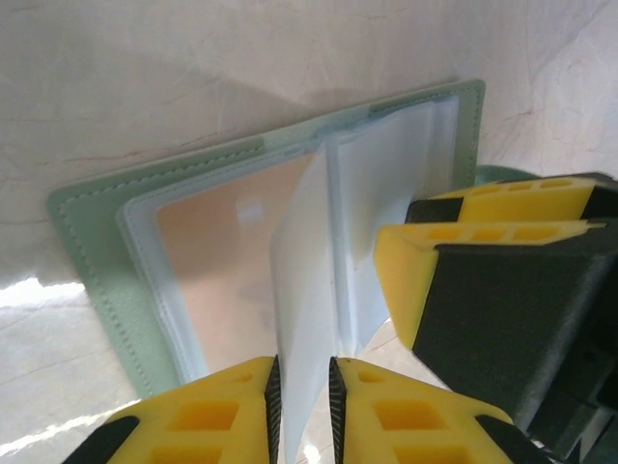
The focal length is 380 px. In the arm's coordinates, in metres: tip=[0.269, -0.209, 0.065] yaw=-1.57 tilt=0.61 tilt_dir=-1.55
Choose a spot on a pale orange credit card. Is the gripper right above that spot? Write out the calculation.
Pale orange credit card: at (222, 242)
Spot straight below the gripper: (232, 296)
Gap right in the image ≈ -0.001 m
Gap up in the image ≈ 0.020 m
Image right, in the arm's axes = (cos(yaw), sin(yaw)) = (cos(-1.57), sin(-1.57)) = (0.001, -1.000)
Image up, in the arm's axes = (-sin(yaw), cos(yaw)) = (1.000, 0.001)
Move = gap right × image right + gap up × image up = -0.001 × (0.001, -1.000) + 0.020 × (1.000, 0.001) = (0.020, 0.001) m
Target = tip + move = (0.269, -0.209) + (0.020, 0.001) = (0.289, -0.208) m
Length of the move = √(0.020² + 0.001²) = 0.02002 m
Lined up (within 0.02 m)? 0.02002 ≥ 0.02, so no
